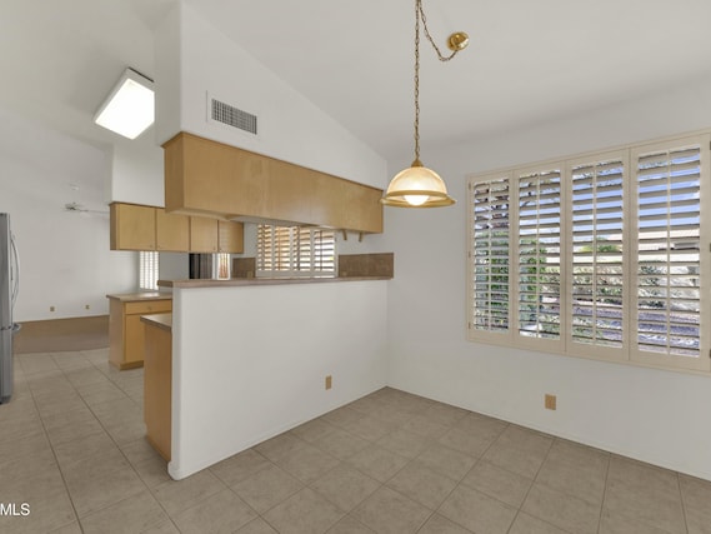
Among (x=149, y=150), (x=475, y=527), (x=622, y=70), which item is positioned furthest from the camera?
(x=149, y=150)

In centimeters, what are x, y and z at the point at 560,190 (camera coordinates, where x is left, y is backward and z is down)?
(-157, -283, -59)

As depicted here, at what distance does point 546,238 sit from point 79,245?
9.38 meters

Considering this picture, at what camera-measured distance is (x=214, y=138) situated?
2.34 meters

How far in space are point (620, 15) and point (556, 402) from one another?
2.56 meters

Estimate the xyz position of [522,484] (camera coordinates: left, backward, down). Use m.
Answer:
(-1.03, -2.26, 1.34)

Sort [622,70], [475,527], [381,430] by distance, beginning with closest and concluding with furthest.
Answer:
[475,527] < [622,70] < [381,430]

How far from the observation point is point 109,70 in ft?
9.96

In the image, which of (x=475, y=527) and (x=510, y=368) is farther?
(x=510, y=368)

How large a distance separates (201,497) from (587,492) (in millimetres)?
2277

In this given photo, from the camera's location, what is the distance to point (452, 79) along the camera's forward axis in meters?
2.56

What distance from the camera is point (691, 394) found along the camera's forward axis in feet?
7.89

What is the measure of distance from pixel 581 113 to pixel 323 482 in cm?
316

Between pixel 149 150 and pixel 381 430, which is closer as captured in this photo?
pixel 381 430

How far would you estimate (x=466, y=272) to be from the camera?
3307mm

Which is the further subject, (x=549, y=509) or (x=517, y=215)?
(x=517, y=215)

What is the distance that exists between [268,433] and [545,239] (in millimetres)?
2632

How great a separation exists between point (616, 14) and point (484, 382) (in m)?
2.69

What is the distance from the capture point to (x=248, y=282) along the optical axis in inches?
101

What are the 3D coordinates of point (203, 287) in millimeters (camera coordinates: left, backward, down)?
(1002, -2308, 130)

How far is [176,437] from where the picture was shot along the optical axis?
2221 millimetres

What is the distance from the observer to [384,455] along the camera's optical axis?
101 inches

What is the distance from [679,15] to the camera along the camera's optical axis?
1.91 meters
